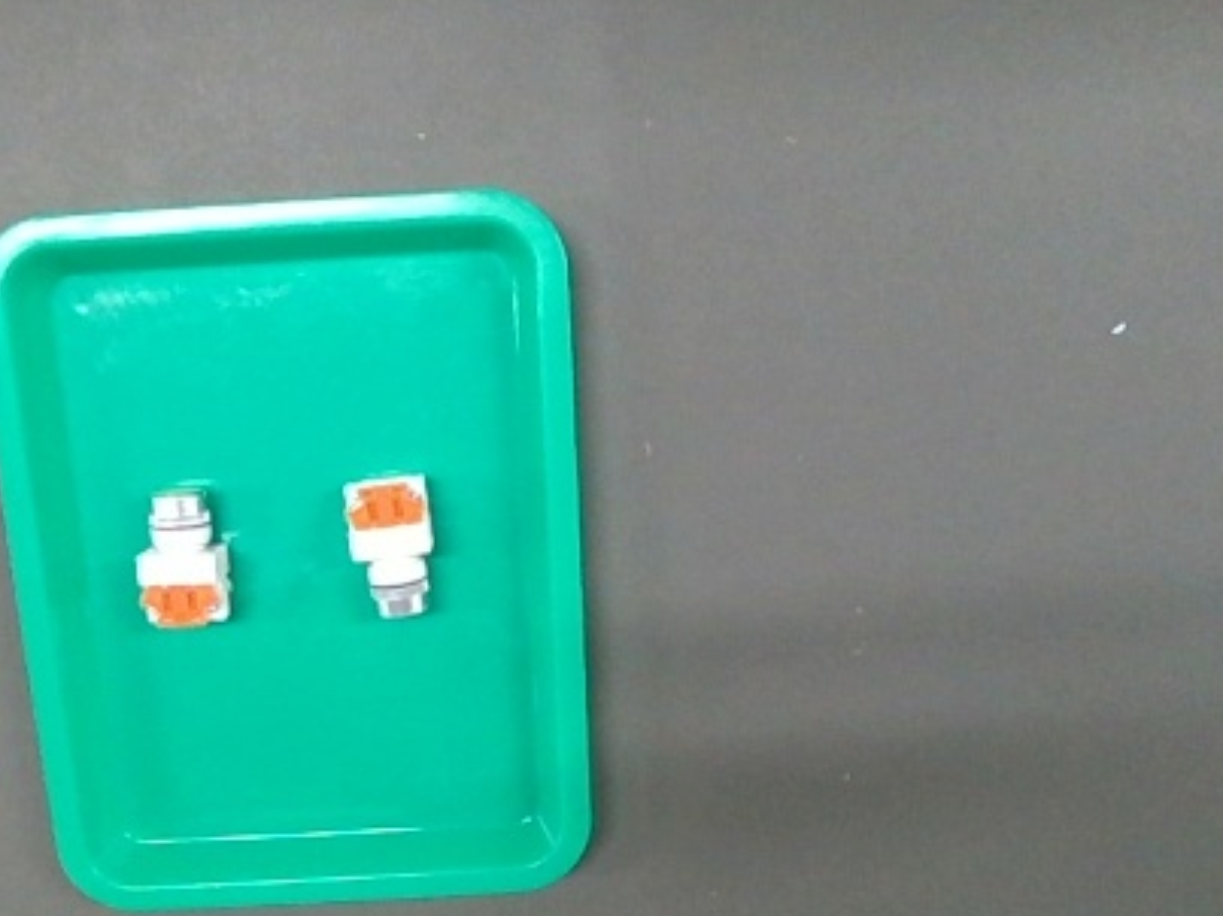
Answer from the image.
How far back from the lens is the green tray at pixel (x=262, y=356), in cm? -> Somewhere near 55.0 cm.
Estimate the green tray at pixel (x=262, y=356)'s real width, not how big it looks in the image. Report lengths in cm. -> roughly 26.2 cm
